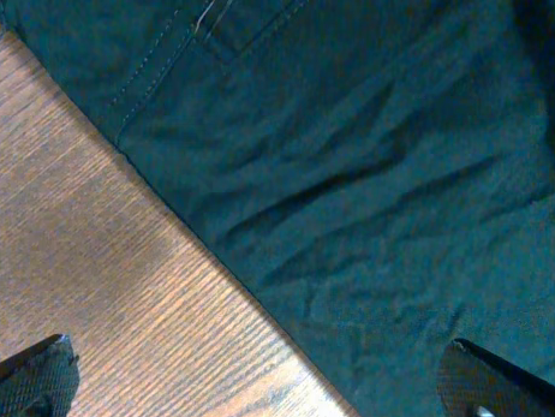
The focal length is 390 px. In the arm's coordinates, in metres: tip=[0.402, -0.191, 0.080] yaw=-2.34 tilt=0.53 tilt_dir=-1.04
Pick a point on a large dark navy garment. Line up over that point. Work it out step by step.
Large dark navy garment: at (381, 180)
Spot straight below the gripper: (227, 304)
Gap right in the image: about 0.079 m
Gap up in the image: about 0.062 m
Image right, in the arm's axes = (cos(yaw), sin(yaw)) = (cos(-2.34), sin(-2.34)) = (-0.696, -0.718)
Image up, in the arm's axes = (-sin(yaw), cos(yaw)) = (0.718, -0.696)
Move = gap right * image right + gap up * image up = 0.079 * (-0.696, -0.718) + 0.062 * (0.718, -0.696) = (-0.010, -0.100) m
Target = tip + move = (0.402, -0.191) + (-0.010, -0.100) = (0.392, -0.291) m
Length of the move = sqrt((-0.010)^2 + (-0.100)^2) = 0.100 m
Lined up already (within 0.02 m)? 0.100 >= 0.02, so no
